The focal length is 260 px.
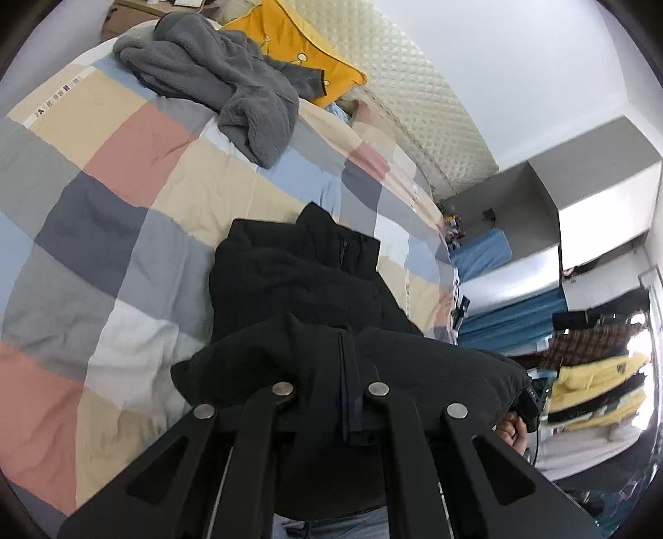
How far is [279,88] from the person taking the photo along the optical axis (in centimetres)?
56.6

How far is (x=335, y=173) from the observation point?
2.470 feet

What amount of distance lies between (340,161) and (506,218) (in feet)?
4.710

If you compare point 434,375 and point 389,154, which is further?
point 389,154

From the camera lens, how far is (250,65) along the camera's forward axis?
546 mm

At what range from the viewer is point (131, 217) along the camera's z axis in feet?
0.979

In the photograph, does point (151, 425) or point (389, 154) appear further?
point (389, 154)

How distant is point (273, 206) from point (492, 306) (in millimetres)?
2114

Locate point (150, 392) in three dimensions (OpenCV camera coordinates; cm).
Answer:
(-23.7, 15.9, 25.0)

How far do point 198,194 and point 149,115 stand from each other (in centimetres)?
24.2

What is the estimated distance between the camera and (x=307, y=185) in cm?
64.5

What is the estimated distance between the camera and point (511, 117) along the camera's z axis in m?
0.991

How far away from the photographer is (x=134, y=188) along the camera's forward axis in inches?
12.61

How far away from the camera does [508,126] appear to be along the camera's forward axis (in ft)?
3.440

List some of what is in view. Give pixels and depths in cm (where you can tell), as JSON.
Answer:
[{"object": "quilted headboard", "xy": [414, 104], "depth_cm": 102.1}, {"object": "grey fleece garment", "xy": [216, 79], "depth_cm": 45.3}, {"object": "yellow pillow", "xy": [294, 46]}, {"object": "large black jacket", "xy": [298, 282]}]

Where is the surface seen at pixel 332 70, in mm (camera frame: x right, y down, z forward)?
(14, -835, 813)

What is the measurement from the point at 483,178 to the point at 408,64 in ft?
2.854

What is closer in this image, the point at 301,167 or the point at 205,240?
the point at 205,240
